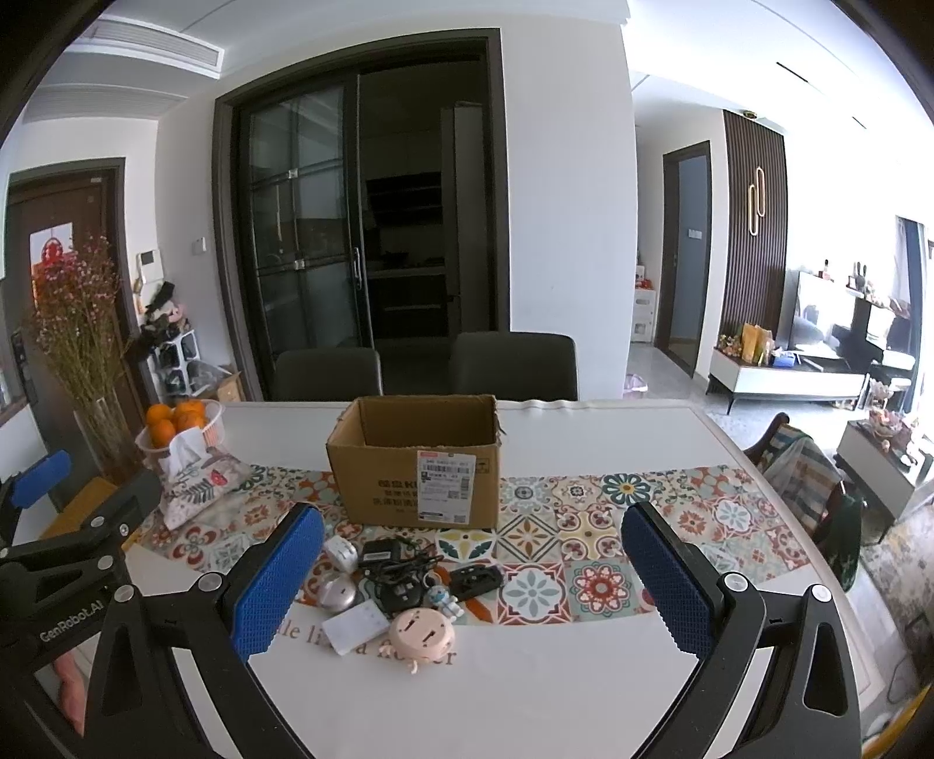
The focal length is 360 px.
What depth does the camera see the cardboard box at pixel (384, 496) at?
49.2 centimeters
Would a 10 centimeters slot accommodate the cardboard box at pixel (384, 496) widthwise? Reply YES or NO.
NO
